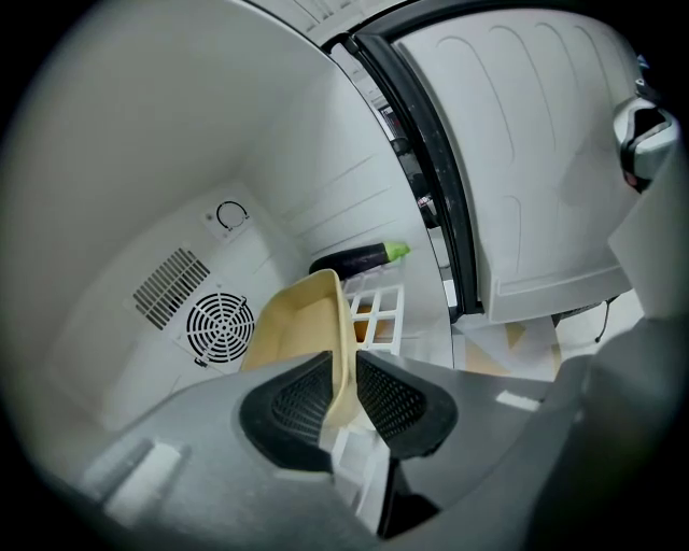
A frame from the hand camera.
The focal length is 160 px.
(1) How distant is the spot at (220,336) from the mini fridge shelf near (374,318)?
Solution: 6.9 in
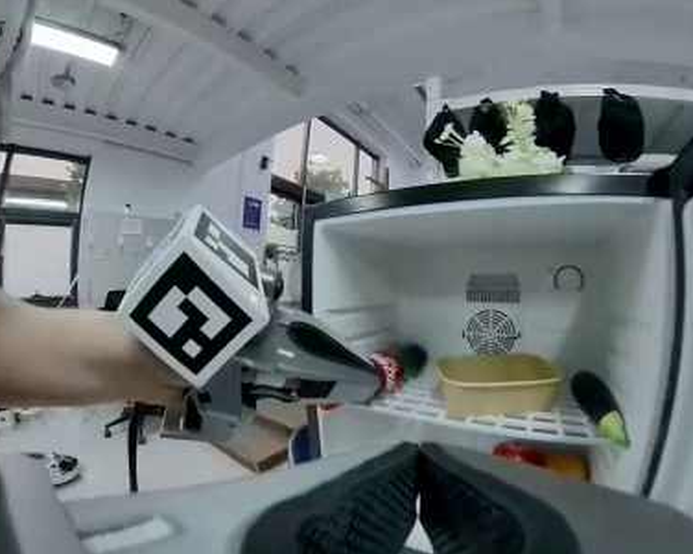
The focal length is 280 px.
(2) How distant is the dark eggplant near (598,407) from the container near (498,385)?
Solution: 4.9 in
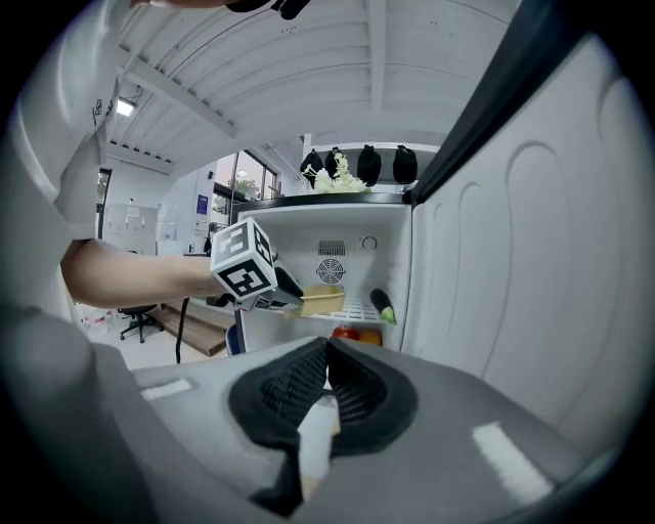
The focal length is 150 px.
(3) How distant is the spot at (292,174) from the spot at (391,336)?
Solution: 275.4 in
